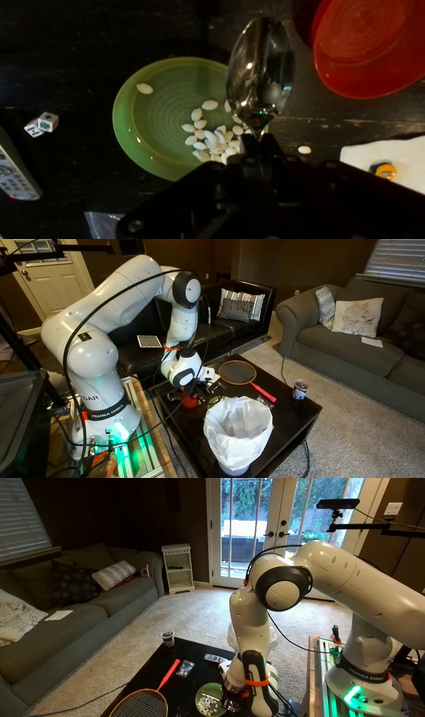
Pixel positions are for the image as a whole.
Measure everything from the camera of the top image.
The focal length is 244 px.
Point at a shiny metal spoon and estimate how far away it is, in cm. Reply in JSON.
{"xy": [260, 66], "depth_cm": 14.6}
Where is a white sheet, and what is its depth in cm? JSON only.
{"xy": [392, 150], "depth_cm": 33.5}
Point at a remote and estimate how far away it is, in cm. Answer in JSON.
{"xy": [15, 169], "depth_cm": 34.3}
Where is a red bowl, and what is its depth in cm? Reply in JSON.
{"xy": [362, 49], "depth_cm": 25.3}
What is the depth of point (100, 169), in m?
0.361
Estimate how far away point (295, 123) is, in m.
0.313
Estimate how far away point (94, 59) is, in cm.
26.5
